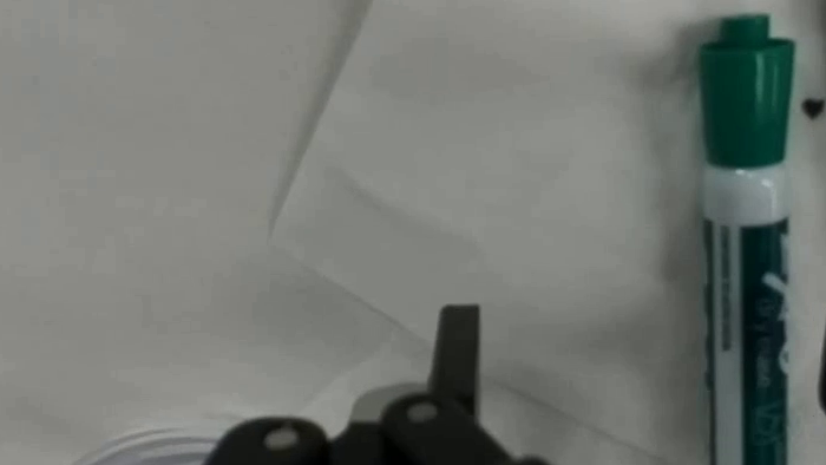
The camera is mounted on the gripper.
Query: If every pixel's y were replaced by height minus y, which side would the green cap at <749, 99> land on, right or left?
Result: Right.
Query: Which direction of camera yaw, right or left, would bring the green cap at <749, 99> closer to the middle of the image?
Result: Right.
